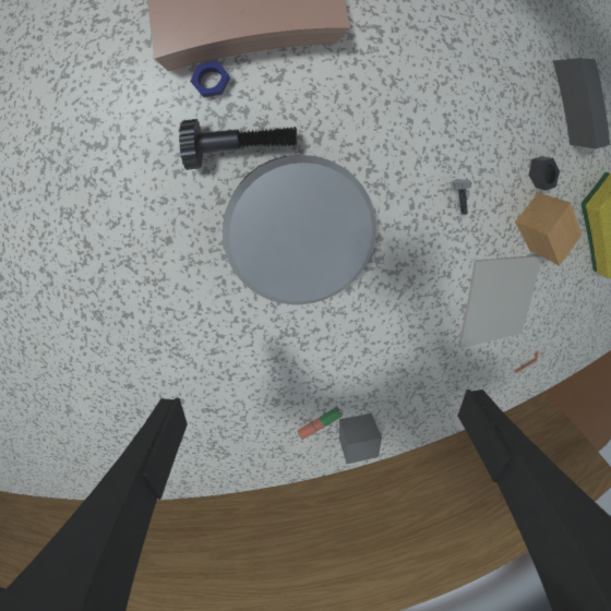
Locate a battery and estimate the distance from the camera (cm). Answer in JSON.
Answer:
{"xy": [320, 422], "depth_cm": 26.7}

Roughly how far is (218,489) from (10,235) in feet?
1.087

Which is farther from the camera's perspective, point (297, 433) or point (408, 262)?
point (297, 433)

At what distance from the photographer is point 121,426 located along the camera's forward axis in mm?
249

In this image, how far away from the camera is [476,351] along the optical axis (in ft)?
0.898

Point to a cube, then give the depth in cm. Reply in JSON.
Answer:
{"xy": [359, 438], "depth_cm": 25.9}

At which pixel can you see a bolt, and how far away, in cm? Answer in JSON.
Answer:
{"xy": [226, 141], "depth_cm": 14.6}

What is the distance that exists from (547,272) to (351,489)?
1.694ft

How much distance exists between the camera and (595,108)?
143mm

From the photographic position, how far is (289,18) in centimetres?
11.2

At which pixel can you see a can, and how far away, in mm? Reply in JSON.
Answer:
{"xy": [299, 229], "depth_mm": 160}

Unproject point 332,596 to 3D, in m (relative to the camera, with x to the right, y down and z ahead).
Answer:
(0.044, 0.476, 0.355)

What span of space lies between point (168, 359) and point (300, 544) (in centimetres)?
46.4

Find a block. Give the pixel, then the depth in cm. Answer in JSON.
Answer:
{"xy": [239, 27], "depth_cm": 11.1}

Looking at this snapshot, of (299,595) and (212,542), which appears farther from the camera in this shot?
(212,542)

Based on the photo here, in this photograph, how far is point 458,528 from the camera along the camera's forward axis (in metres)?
0.412

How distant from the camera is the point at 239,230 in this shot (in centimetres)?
15.5

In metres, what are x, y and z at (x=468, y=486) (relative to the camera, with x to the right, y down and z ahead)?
(0.316, 0.350, 0.481)

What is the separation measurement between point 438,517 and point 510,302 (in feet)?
1.436

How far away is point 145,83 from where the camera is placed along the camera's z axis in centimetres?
13.6

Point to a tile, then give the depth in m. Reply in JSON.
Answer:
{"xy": [499, 298], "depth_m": 0.244}

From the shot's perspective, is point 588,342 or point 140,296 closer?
point 140,296

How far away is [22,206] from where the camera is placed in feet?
0.490
